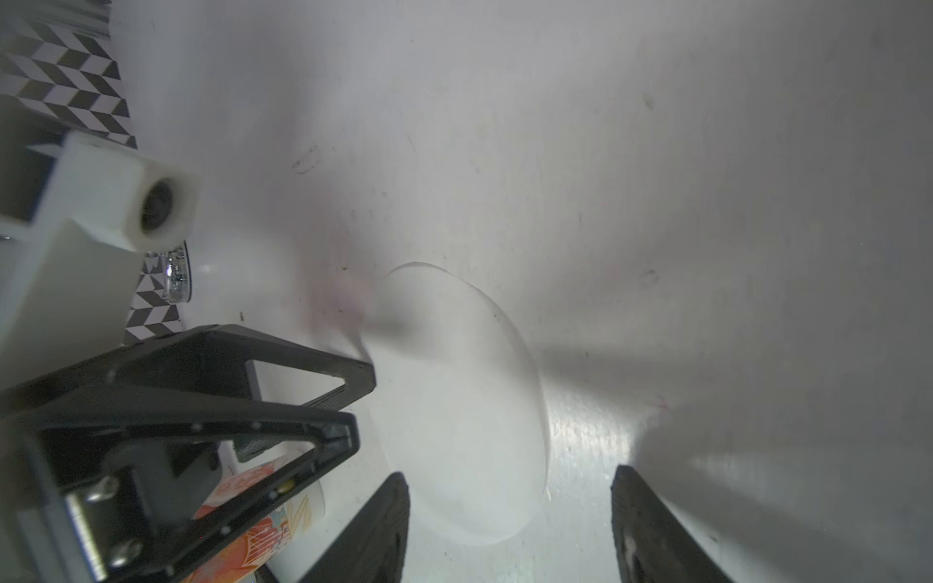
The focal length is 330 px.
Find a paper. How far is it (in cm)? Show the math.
Location: (455, 403)
Edges: (424, 263), (490, 543)
Size in the image = sqrt((490 - 424)**2 + (543 - 263)**2) = 288 px
True size ~ 11.5 cm
Depth = focal length * true size / size in the image = 330 * 11.5 / 288 = 13.2 cm
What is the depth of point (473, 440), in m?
0.136
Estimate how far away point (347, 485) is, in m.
0.216
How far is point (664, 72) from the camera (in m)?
0.076
